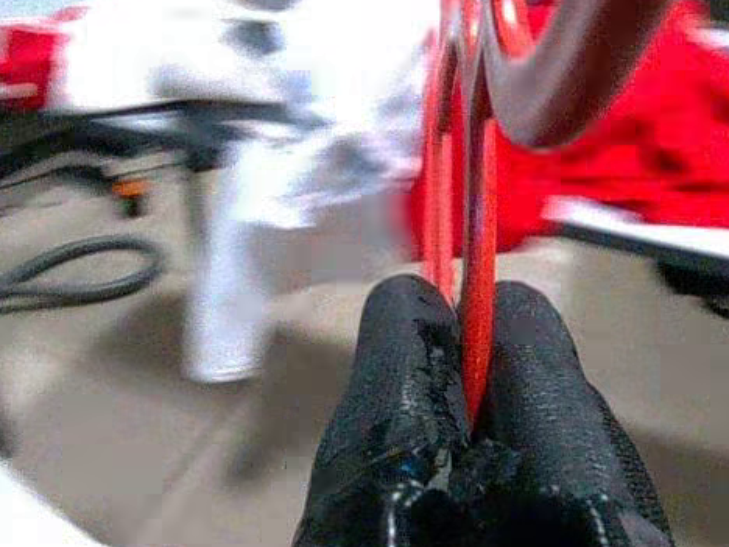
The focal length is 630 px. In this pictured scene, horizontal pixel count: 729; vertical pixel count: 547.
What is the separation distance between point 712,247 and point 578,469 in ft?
1.382

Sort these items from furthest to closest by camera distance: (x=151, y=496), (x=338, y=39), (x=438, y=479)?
1. (x=151, y=496)
2. (x=338, y=39)
3. (x=438, y=479)

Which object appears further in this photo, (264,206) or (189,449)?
(189,449)

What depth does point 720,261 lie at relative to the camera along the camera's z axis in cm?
41.2

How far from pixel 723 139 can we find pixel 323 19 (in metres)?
0.349

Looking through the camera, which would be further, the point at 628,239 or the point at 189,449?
the point at 189,449

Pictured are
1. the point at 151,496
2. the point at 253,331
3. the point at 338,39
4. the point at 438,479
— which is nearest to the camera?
the point at 438,479

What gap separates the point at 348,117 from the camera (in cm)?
36.8

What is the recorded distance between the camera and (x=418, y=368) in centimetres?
6.8

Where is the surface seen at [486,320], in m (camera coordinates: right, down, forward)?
(0.015, 0.006, 0.075)

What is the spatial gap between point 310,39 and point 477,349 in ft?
1.133

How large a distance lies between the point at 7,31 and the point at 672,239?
21.15 inches

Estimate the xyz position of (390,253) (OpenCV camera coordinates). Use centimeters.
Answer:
(1.9, -1.5, 44.7)

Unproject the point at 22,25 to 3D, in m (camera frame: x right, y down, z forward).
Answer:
(-0.273, -0.198, 0.514)

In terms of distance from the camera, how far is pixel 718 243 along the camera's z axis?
0.417 metres

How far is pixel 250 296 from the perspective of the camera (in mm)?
481

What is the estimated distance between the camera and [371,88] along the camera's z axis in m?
0.364

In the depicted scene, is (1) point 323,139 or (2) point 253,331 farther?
(2) point 253,331

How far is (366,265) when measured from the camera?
0.465 metres

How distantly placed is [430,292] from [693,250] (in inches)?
15.66

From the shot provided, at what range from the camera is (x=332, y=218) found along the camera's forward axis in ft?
1.381

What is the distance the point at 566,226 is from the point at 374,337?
0.409 metres

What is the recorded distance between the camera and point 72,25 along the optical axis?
0.506 m
